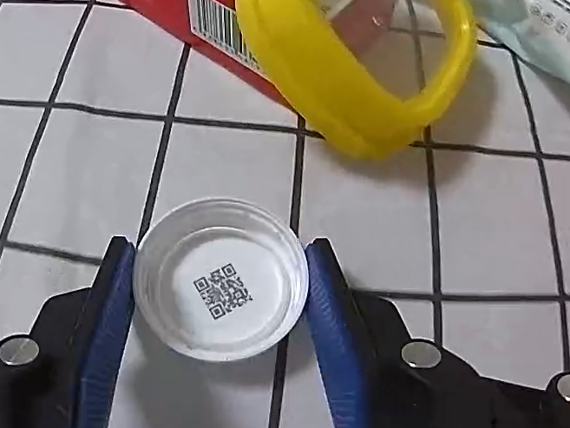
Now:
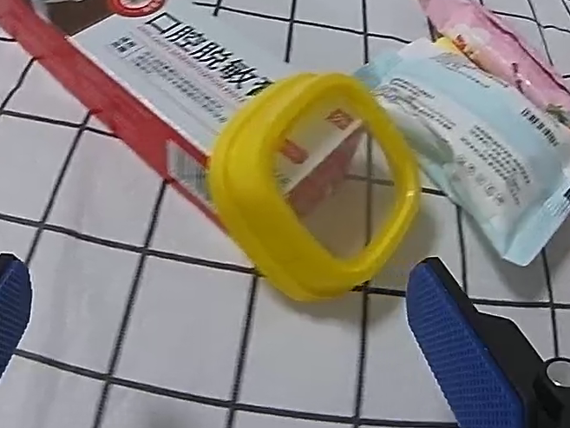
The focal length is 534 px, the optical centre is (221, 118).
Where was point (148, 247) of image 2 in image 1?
[173, 114]
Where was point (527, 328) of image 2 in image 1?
out of view
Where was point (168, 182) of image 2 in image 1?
[192, 45]
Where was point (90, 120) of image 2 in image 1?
out of view
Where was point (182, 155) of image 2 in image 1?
[204, 0]
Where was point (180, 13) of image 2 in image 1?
out of view
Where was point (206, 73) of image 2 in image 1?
out of view
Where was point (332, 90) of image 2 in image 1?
out of view
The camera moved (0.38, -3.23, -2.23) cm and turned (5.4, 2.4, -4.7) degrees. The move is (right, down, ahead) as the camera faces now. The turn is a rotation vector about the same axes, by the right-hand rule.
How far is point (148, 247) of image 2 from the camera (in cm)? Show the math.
Same point in image 1: (173, 114)
Lens distortion: small
Without the rotation = (173, 114) rotated by (-5.4, -2.4, 4.7) degrees = (149, 160)
Disparity in y = 160 - 247 = -87 px
Pixels from centre = 160 - 118 = 42 px
Depth = (focal length * move down - pixels from centre * move ahead) / disparity = (534 * (-3.23) - 42 * (-2.23)) / (-87) = (-1724.82 - (-93.66)) / (-87) = -1631.16 / (-87) = 18.7 cm
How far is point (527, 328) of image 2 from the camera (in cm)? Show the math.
Same point in image 1: out of view, so can't triangulate
Depth by eye ≈ 16.2 cm
